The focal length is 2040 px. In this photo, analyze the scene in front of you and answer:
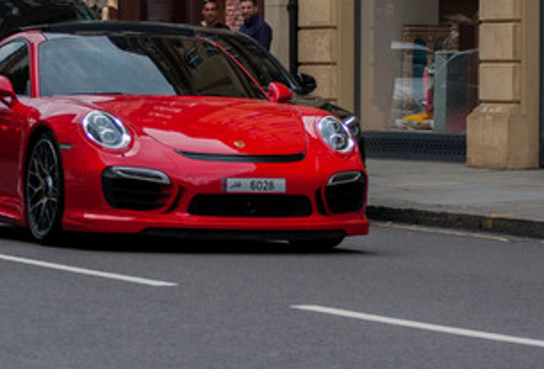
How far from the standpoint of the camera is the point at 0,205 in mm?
13235

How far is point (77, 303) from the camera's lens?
9.62 meters

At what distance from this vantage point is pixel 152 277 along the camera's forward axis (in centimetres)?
1090

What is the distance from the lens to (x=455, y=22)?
2425cm

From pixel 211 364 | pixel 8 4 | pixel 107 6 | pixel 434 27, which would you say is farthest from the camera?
pixel 107 6

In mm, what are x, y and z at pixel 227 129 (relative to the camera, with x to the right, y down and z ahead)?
(-270, -335, 12352)

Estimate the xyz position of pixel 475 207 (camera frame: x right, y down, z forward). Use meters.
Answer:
(1.60, 0.18, 16.07)

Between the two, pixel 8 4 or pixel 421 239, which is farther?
pixel 8 4

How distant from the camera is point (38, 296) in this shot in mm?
9899

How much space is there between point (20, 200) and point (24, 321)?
4.05 meters

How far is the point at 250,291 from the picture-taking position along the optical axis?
1027cm

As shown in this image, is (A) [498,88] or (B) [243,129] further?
(A) [498,88]

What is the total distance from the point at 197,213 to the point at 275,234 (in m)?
0.51

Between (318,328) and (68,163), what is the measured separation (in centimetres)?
387

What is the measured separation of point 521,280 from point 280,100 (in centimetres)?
284

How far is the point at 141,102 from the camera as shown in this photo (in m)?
12.9

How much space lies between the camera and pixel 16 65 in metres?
13.7

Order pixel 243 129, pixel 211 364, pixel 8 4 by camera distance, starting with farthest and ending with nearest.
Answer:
1. pixel 8 4
2. pixel 243 129
3. pixel 211 364

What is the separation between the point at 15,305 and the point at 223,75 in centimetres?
462

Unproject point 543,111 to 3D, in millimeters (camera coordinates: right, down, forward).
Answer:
(2979, -805, 22456)

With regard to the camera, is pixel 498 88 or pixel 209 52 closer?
pixel 209 52

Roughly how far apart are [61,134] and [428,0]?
1293cm

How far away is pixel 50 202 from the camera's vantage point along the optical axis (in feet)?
41.1
